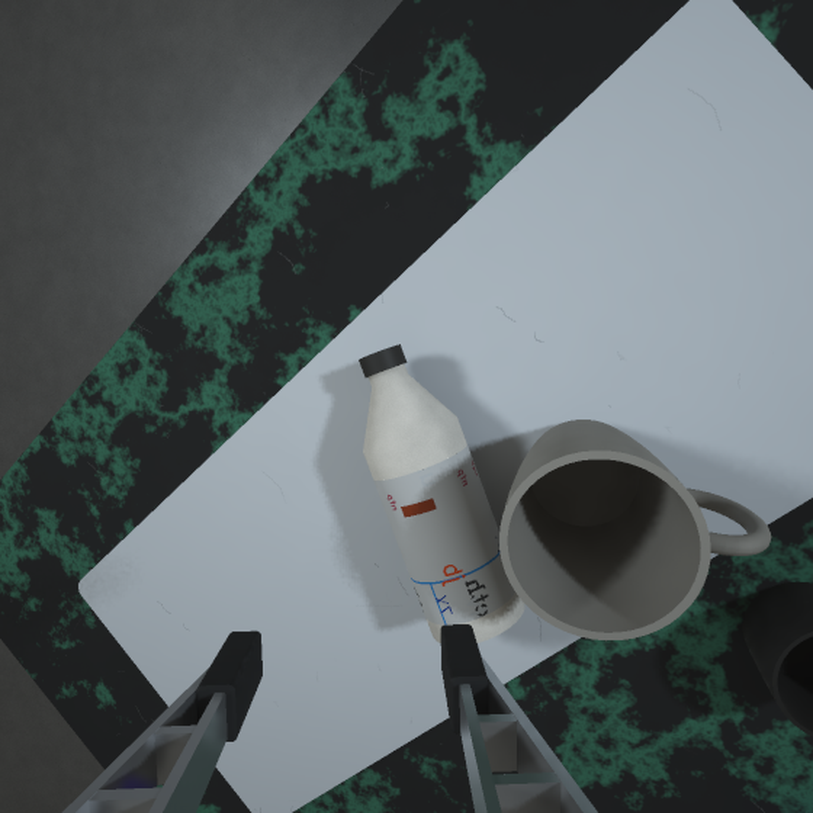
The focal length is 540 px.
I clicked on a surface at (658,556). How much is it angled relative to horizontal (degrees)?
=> 87°
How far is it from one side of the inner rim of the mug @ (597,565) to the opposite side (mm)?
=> 86 millimeters
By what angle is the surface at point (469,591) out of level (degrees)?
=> 18°
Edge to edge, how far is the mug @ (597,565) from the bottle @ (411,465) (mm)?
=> 20 millimeters
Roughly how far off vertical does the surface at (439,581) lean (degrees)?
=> 80°
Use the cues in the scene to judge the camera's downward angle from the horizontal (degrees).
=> 73°
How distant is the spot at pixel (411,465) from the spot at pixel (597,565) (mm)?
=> 127 millimeters
